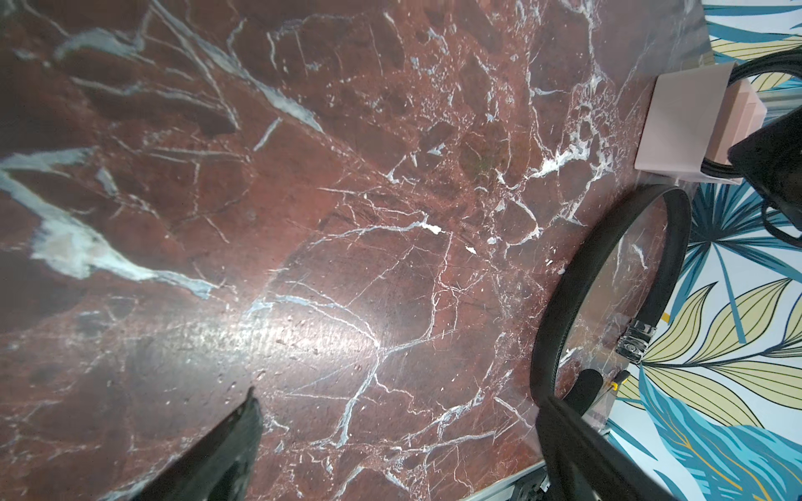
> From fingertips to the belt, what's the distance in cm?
37.4 centimeters.
